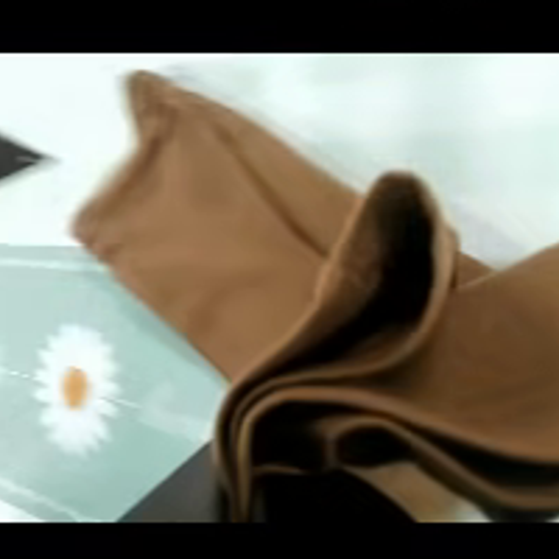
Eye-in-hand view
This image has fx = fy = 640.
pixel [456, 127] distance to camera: 16.1 in
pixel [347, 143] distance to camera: 17.8 in
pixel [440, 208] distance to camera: 16.0 in
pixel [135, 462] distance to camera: 21.3 in
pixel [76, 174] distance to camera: 24.4 in
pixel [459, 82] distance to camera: 16.2 in
